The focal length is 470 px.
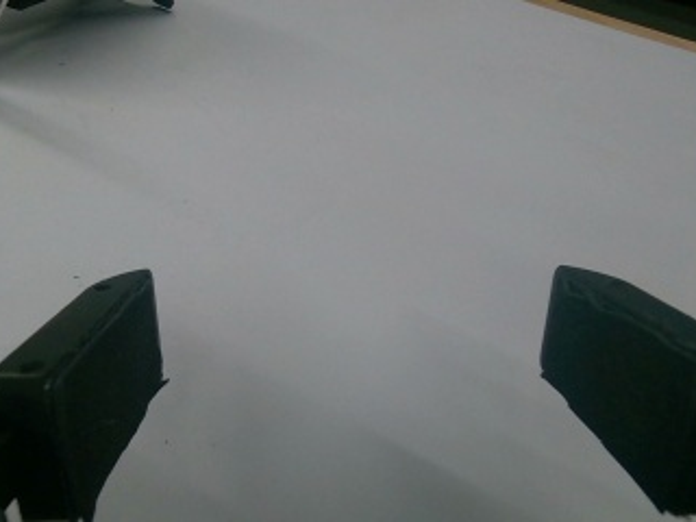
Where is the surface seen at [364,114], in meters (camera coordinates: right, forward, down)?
(0.007, 0.228, -0.070)

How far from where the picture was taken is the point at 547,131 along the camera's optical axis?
25.1 centimetres

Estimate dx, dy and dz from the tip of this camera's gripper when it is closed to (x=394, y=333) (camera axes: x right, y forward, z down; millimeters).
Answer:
(14, 34, 16)

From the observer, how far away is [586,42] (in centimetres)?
34.6

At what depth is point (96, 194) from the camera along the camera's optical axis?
0.159 meters

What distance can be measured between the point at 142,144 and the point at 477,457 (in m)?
0.161

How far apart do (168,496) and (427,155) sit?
0.168 meters

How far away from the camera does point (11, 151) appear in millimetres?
165

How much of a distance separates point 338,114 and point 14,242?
0.475 feet

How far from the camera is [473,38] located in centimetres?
31.3

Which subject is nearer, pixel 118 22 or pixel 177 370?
pixel 177 370

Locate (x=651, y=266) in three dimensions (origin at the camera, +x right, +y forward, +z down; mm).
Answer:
(119, 195, 2)

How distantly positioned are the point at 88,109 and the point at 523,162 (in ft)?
0.639

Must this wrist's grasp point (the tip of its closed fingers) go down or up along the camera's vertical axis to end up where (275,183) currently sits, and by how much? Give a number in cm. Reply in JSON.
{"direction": "up", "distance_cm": 3.6}

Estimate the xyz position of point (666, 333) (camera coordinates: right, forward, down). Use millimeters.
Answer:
(46, 72, 11)

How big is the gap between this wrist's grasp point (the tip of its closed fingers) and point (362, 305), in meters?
0.040

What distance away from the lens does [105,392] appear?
0.067 m

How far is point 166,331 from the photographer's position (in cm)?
13.1

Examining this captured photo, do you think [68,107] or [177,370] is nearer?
[177,370]

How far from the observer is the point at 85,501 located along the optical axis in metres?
0.062

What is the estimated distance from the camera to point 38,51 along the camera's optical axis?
21.2 centimetres

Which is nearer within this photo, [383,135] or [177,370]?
[177,370]

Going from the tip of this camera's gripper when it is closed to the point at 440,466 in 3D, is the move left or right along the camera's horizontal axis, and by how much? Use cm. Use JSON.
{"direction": "right", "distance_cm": 2.4}

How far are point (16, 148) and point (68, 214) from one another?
42 mm

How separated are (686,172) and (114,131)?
0.895 ft

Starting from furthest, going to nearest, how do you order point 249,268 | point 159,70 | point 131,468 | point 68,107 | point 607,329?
point 159,70 → point 68,107 → point 249,268 → point 131,468 → point 607,329

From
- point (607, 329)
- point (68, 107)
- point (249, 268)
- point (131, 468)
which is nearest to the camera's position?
point (607, 329)
